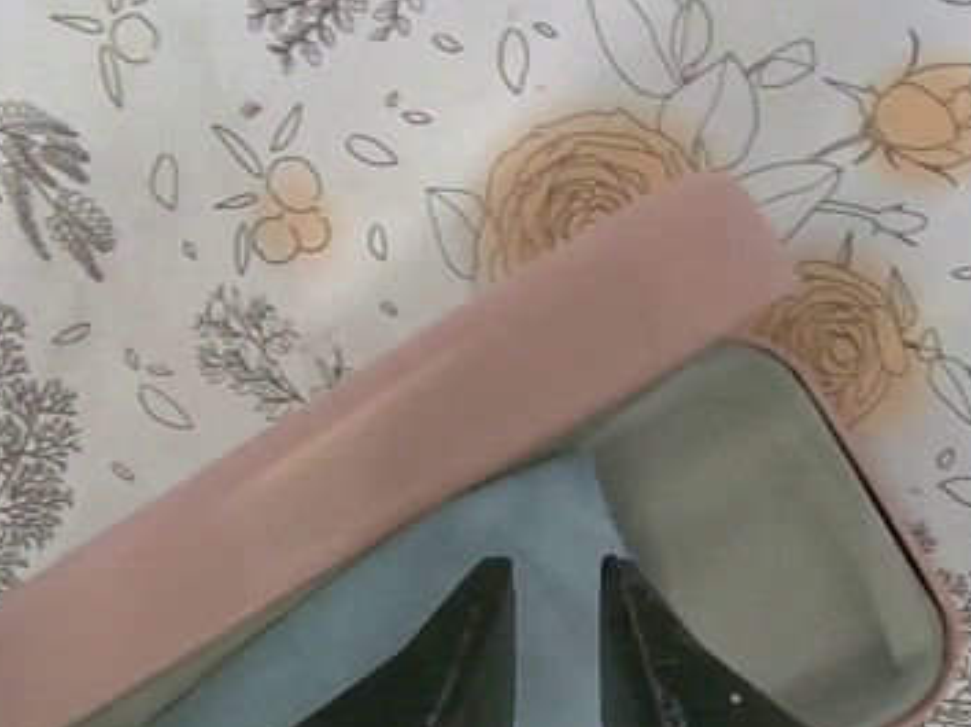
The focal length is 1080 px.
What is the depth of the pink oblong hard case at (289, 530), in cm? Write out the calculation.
Physical span ≈ 1.4 cm
Opposite edges: (240, 448), (319, 579)
Span in the image = √((319 - 240)² + (579 - 448)²) = 153 px
Distance from the camera = focal length × physical span / span in the image = 1080 × 1.4 / 153 = 9.9 cm
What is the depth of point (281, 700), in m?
0.173
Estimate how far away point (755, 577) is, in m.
0.178
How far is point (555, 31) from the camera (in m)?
0.173
